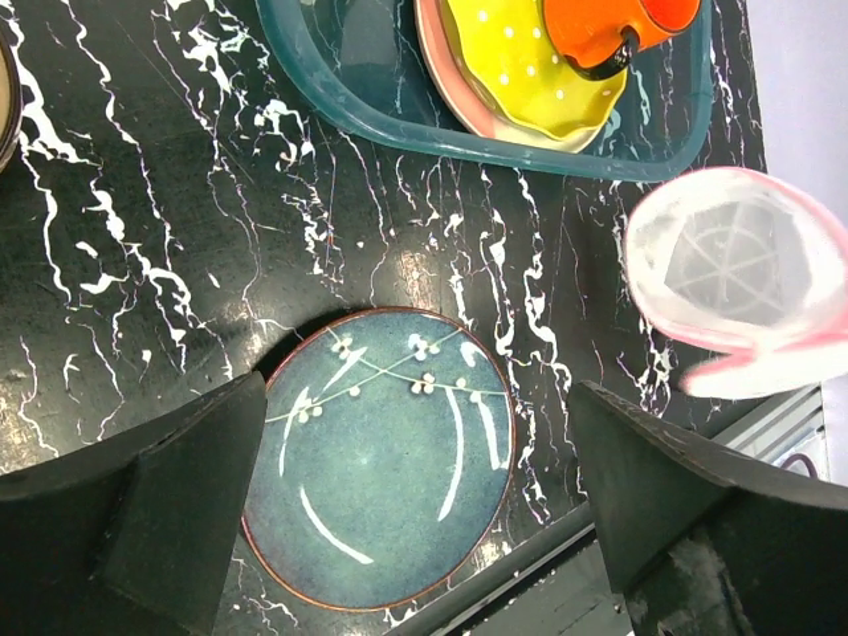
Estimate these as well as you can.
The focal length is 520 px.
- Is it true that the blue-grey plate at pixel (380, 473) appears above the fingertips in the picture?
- no
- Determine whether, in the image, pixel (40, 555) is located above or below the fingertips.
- below
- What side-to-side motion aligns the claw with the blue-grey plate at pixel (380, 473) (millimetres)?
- left by 31mm
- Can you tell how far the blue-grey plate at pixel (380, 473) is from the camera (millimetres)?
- around 375mm
